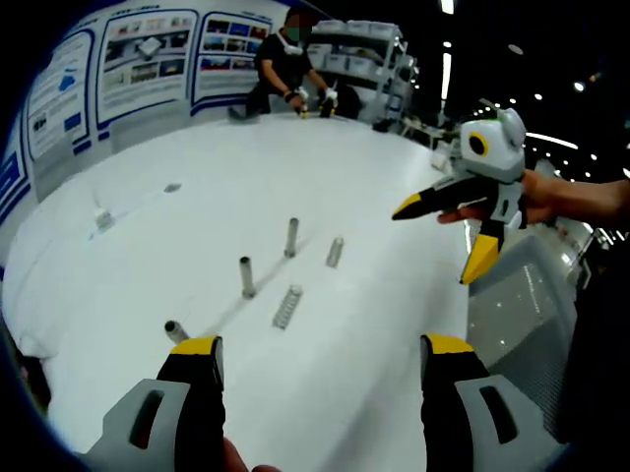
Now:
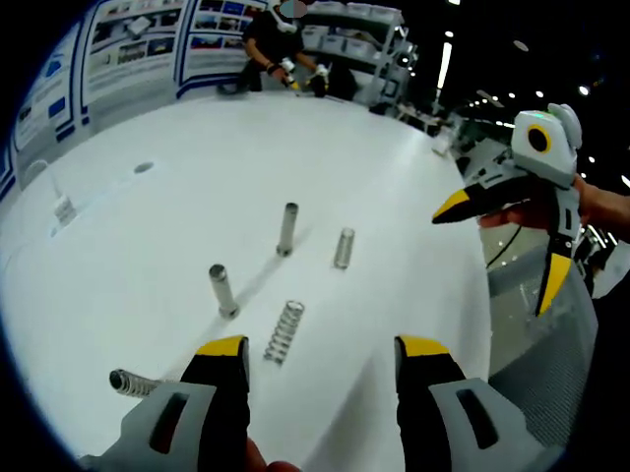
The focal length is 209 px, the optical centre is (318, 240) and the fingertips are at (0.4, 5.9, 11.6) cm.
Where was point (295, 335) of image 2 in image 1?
[295, 311]
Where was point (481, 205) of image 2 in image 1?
[434, 204]
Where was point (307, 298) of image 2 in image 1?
[305, 286]
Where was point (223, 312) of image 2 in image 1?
[245, 294]
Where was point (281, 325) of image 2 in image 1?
[284, 304]
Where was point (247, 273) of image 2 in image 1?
[262, 268]
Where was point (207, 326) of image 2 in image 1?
[231, 304]
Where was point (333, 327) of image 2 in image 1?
[323, 307]
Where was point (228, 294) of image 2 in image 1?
[250, 280]
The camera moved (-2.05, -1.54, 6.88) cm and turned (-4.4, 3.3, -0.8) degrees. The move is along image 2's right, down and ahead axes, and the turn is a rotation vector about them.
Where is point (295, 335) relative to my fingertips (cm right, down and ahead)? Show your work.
Same point in image 1: (295, 311)
Lens distortion: too large to triangulate
Estimated depth ≈ 15.3 cm
Right of the camera ≈ -1.8 cm
Down from the camera ≈ 7.5 cm
From the fingertips = (right, down, depth) - fingertips = (-1.8, 7.5, 15.3) - (0.4, 5.9, 11.6) = (-2.2, 1.6, 3.7) cm
Between the fingers? no
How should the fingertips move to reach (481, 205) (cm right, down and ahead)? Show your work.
Same point in image 1: (434, 204)
Lens distortion: too large to triangulate
Estimated depth ≈ 15.8 cm
Right of the camera ≈ 16.2 cm
Down from the camera ≈ -3.6 cm
From the fingertips = (right, down, depth) - fingertips = (16.2, -3.6, 15.8) - (0.4, 5.9, 11.6) = (15.8, -9.5, 4.2) cm
Between the fingers? no
